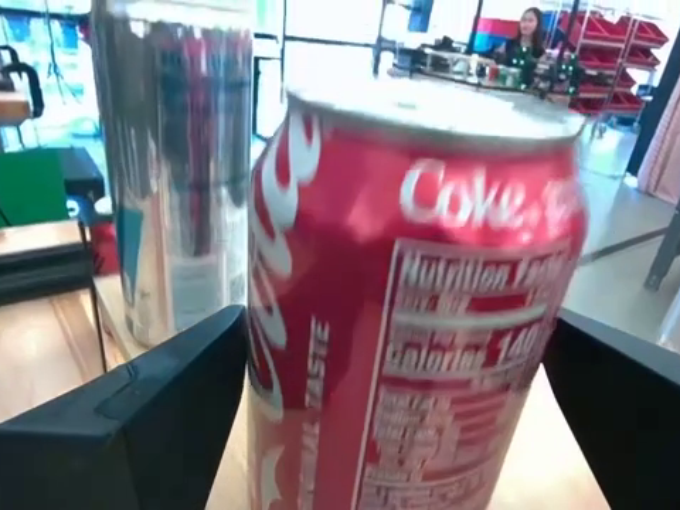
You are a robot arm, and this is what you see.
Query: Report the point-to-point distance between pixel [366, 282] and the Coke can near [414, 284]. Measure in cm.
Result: about 0.7 cm
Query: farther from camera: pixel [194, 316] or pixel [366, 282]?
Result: pixel [194, 316]
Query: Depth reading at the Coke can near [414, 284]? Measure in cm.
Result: about 6.4 cm
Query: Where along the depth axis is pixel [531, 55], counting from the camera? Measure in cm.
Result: about 330.1 cm
